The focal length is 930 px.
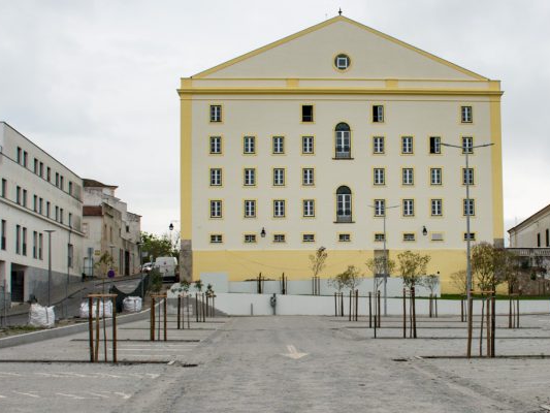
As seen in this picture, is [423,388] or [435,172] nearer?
[423,388]

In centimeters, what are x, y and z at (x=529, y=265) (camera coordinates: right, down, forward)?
(2073, 483, 7395)

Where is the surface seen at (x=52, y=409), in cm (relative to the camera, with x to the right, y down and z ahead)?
(-258, 236, 1101)

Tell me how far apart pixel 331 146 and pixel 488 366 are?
62519mm

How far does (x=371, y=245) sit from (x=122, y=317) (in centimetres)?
3694

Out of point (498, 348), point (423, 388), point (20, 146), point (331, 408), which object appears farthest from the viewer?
point (20, 146)

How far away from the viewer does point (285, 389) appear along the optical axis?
41.8ft

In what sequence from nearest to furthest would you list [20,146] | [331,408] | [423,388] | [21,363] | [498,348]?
[331,408]
[423,388]
[21,363]
[498,348]
[20,146]

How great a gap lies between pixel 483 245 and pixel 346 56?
21588 millimetres

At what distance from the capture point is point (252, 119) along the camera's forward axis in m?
77.8

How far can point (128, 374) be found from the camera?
15436 millimetres

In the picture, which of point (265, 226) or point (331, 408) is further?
point (265, 226)

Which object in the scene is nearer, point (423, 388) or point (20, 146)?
point (423, 388)

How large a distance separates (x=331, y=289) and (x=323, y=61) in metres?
20.1

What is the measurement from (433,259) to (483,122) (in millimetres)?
12535

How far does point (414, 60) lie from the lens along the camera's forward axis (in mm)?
78919

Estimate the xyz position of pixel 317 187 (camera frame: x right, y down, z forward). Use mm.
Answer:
(3593, -1616, 78025)

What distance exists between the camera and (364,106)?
3089 inches

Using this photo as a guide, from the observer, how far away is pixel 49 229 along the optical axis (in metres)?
81.4

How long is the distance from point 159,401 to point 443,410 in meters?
3.54

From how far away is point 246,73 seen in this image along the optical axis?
258 ft

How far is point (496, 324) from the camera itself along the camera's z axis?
3847 centimetres

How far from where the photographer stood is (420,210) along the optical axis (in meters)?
77.5
